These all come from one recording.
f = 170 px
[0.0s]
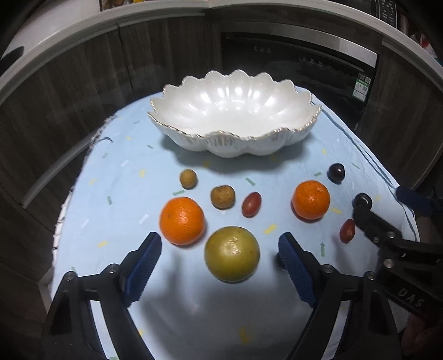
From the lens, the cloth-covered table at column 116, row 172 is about 23.8 centimetres away.
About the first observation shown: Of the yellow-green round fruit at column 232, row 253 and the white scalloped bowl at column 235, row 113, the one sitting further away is the white scalloped bowl.
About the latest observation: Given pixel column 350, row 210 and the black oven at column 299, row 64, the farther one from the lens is the black oven at column 299, row 64.
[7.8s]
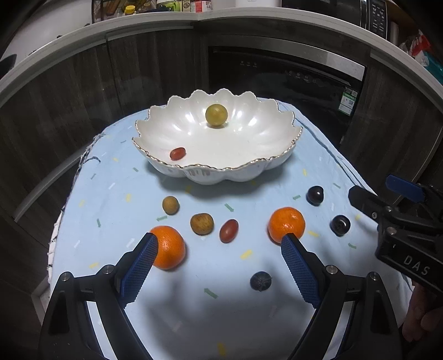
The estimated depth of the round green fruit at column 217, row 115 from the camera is 33.0 centimetres.
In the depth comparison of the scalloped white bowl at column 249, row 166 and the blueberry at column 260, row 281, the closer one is the blueberry.
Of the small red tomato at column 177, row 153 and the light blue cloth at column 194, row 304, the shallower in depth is the light blue cloth.
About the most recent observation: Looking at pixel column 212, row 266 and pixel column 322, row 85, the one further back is pixel column 322, row 85.
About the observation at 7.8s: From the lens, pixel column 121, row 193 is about 24.3 centimetres away.
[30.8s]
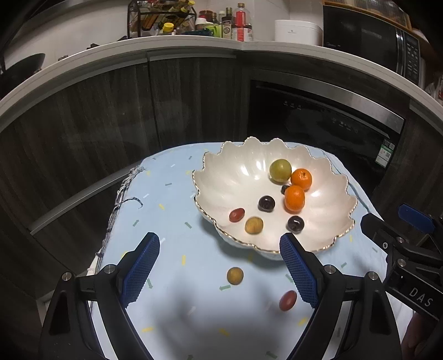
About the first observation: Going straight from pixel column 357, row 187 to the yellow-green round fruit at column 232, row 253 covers 21.9 centimetres.
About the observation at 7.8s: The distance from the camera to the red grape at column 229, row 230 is 18.9 centimetres.
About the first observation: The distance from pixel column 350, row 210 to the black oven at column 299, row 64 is 49.8 centimetres.
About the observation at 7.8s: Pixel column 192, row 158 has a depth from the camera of 28.5 centimetres.
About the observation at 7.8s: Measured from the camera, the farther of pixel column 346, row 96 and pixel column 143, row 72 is pixel column 143, row 72.
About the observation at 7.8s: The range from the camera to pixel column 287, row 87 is 46.3 centimetres.
